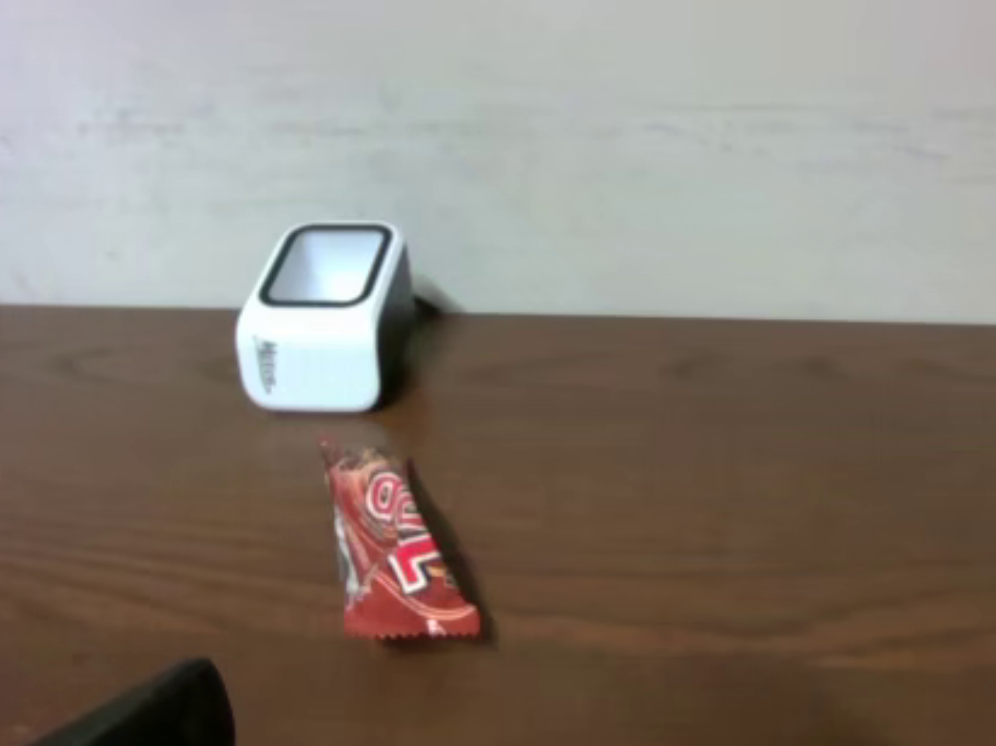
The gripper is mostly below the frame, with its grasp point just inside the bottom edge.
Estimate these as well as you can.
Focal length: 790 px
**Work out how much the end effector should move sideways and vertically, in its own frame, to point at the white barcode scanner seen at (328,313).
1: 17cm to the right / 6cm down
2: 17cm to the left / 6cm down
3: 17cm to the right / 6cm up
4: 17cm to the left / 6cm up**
2

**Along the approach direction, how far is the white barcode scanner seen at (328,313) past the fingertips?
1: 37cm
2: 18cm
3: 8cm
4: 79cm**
1

